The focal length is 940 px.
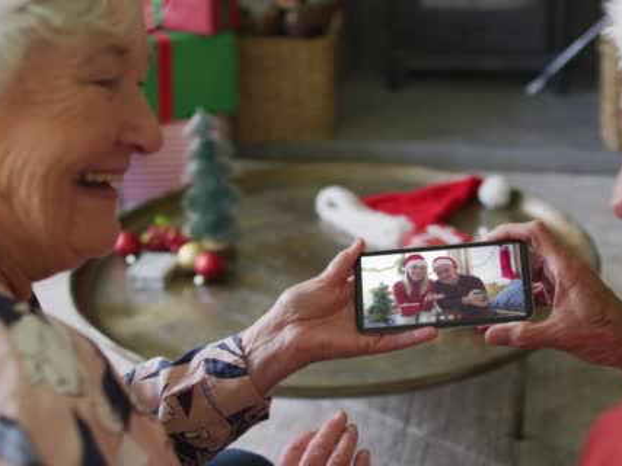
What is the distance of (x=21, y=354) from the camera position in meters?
0.72

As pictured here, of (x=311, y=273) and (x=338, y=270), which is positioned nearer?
(x=338, y=270)

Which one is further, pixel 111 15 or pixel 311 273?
pixel 311 273

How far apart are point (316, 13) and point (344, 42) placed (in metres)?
0.84

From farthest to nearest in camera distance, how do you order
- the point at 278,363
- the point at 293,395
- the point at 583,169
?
the point at 583,169 → the point at 293,395 → the point at 278,363

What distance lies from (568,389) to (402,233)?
50 cm

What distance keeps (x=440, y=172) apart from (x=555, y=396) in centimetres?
65

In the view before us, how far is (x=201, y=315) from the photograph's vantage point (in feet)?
5.80

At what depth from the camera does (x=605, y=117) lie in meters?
3.21

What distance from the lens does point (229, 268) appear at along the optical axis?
6.45 feet

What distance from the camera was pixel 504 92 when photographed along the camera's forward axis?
3.80 metres

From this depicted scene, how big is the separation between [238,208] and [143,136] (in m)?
1.26

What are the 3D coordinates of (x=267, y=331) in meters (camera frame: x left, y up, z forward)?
(0.06, -0.13, 1.22)

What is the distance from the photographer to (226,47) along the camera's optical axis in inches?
113

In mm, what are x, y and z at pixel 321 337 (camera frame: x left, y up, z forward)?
(-13, -135, 1216)

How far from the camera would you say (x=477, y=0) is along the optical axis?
3.49 m

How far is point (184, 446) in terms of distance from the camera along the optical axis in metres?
1.19

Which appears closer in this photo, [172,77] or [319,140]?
[172,77]

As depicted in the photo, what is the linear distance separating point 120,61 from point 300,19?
231cm

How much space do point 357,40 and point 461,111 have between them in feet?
2.17

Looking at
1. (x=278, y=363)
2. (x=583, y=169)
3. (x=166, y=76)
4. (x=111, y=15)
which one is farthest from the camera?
(x=583, y=169)

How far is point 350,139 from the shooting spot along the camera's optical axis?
3402 mm

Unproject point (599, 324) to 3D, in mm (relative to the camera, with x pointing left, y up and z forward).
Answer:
(-371, -117, 1201)
